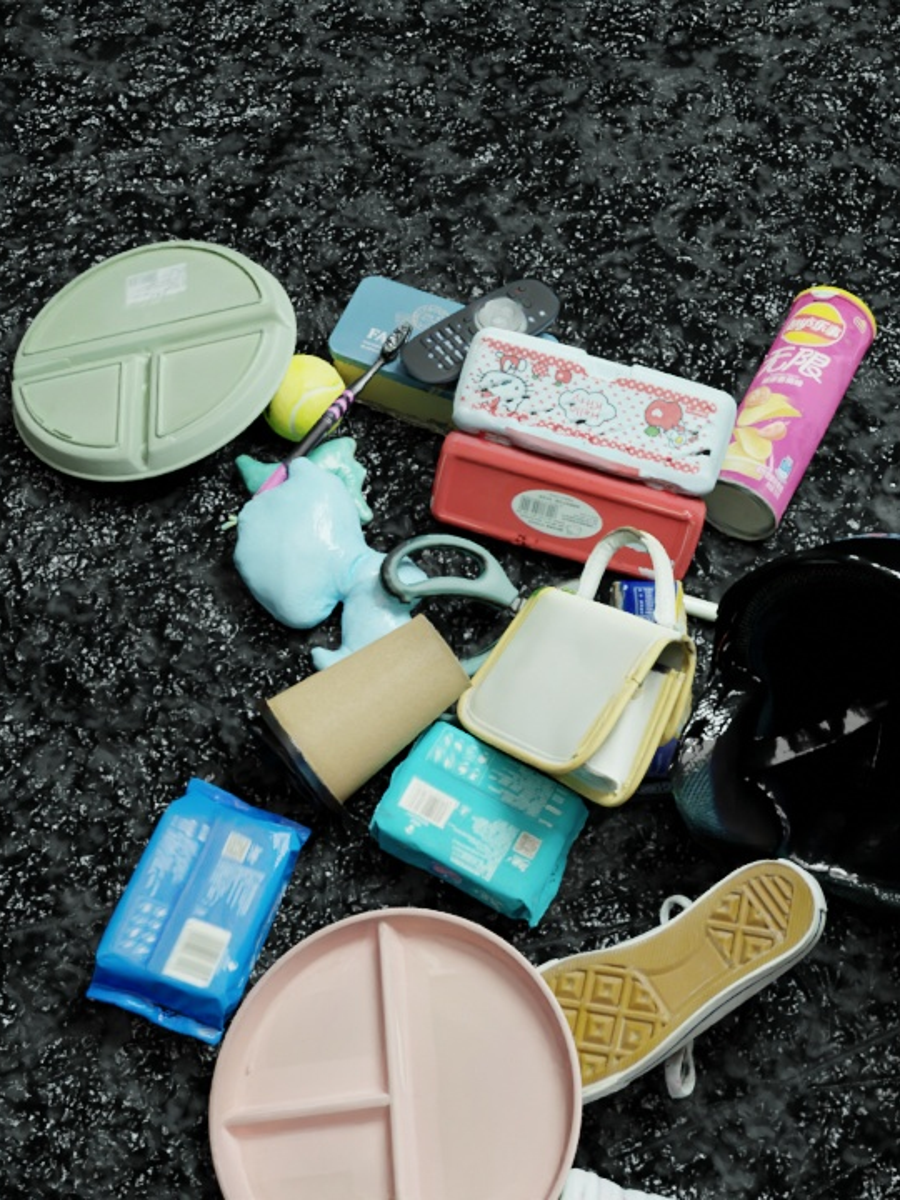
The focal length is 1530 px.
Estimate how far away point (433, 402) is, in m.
1.162
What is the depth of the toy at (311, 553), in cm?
110.5
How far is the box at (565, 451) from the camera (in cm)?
111.7
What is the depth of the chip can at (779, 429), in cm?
118.9
